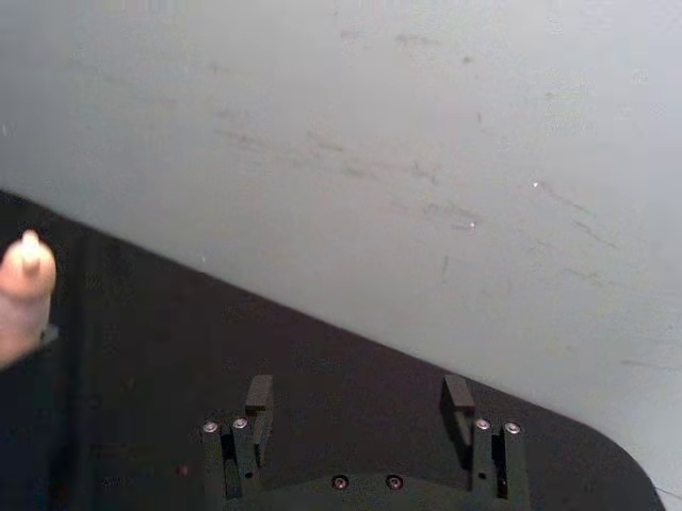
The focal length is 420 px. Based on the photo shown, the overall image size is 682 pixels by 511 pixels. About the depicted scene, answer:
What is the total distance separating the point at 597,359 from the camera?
39.7 cm

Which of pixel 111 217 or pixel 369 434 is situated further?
pixel 111 217

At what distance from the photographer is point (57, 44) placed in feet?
1.445

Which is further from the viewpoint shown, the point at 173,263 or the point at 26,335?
the point at 173,263

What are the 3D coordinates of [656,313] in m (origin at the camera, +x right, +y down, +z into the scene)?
(0.282, 0.051, 0.368)

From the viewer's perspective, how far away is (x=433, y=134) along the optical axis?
368 mm

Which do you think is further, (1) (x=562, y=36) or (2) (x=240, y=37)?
(2) (x=240, y=37)

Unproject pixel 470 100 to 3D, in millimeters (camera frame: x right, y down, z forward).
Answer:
(111, -130, 350)

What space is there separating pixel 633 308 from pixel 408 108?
0.880ft

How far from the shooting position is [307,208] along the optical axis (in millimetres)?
426

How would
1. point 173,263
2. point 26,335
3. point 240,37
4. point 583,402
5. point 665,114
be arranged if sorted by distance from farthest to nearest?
point 173,263, point 583,402, point 240,37, point 665,114, point 26,335

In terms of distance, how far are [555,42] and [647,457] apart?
0.406 meters

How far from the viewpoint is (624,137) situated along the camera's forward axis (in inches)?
12.93

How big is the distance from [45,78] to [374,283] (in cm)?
42.6

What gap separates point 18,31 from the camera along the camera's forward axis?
448mm

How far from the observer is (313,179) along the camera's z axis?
413 mm

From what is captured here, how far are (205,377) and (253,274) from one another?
0.152 m

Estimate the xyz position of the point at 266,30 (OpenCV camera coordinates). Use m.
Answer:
(-0.065, -0.204, 0.376)

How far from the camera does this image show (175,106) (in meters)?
0.428

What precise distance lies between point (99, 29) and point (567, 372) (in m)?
0.581

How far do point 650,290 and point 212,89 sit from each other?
44.3 cm

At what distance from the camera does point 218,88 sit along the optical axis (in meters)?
0.409

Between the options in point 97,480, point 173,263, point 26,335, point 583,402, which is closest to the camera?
point 26,335
